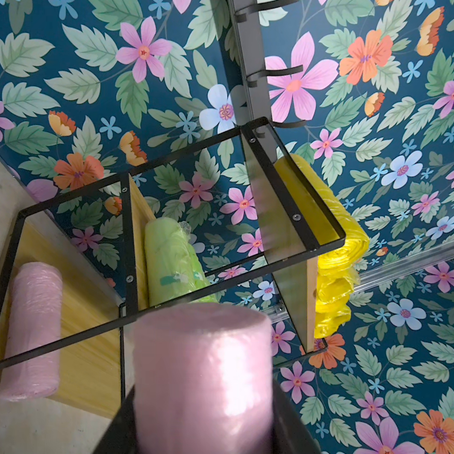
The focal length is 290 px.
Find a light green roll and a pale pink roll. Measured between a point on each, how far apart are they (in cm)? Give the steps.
Light green roll: at (174, 266), depth ≈ 30.7 cm
Pale pink roll: at (202, 355), depth ≈ 6.5 cm
Offset across the image ≈ 3.8 cm
Depth offset = 30.7 − 6.5 = 24.2 cm
Total distance = √(offset across the image² + depth offset²) = √(3.8² + 24.2²) = 24.5 cm
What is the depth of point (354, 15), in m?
0.41
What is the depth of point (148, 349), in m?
0.07
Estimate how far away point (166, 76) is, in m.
0.43
